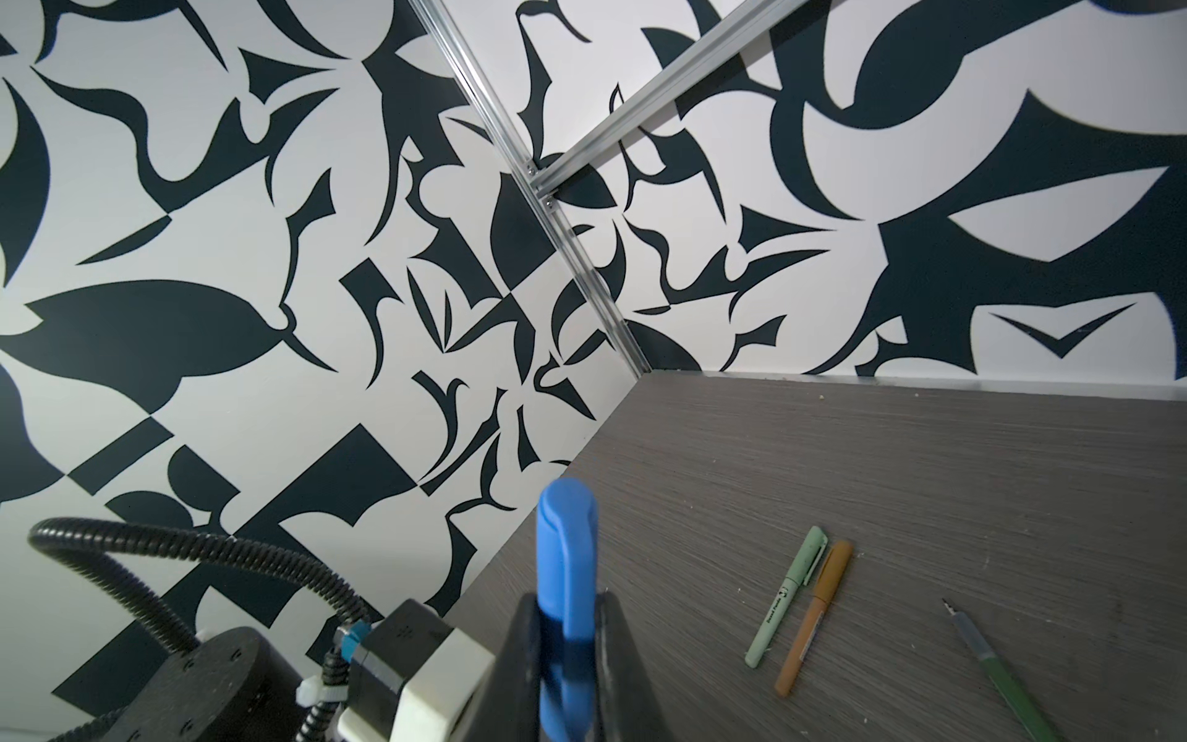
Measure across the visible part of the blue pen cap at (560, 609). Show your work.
Physical span ≈ 1.1 cm
Edge pixels: (540, 609), (593, 609)
Span in the image = 593 − 540 = 53 px
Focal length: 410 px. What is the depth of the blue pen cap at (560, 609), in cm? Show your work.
Depth = focal length × physical span / span in the image = 410 × 1.1 / 53 = 8.5 cm
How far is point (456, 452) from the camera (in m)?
0.726
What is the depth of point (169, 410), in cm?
53.0
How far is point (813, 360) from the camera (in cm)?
59.6
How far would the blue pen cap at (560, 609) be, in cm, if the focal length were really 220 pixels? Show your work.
Depth = focal length × physical span / span in the image = 220 × 1.1 / 53 = 4.6 cm
